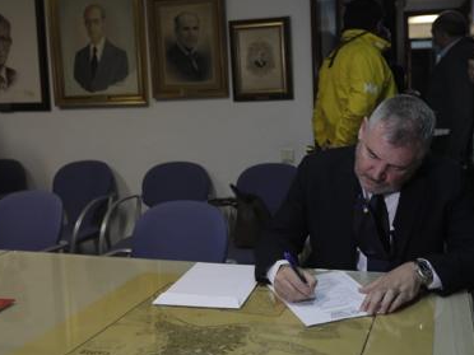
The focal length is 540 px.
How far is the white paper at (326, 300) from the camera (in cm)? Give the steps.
Edges: (285, 304), (360, 290)
Actual size ~ 20.0 cm
Apparent size = sqrt((360 - 285)**2 + (304 - 290)**2) = 76 px
Distance from the camera = focal length * actual size / apparent size = 540 * 20.0 / 76 = 142.1 cm
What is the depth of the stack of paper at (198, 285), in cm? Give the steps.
Edges: (161, 292), (249, 296)
Actual size ~ 25.2 cm
Apparent size = sqrt((249 - 161)**2 + (296 - 292)**2) = 88 px
Distance from the camera = focal length * actual size / apparent size = 540 * 25.2 / 88 = 154.6 cm
